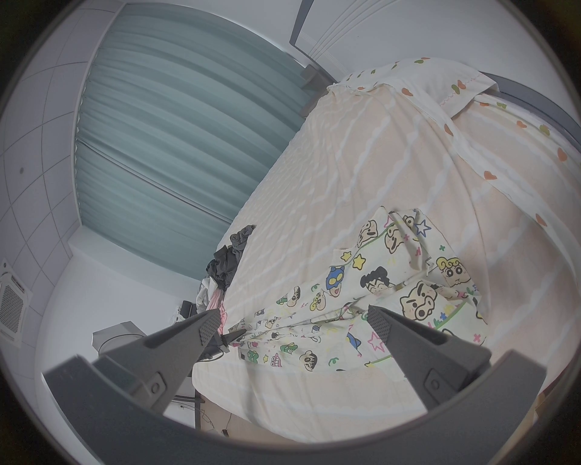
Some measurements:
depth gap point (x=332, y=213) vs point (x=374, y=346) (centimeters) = 20.4
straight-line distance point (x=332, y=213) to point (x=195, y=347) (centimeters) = 34.7
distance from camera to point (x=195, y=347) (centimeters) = 6.1
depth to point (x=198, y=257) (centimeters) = 217.8
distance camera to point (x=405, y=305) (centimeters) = 14.5
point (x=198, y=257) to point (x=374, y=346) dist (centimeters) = 254.1
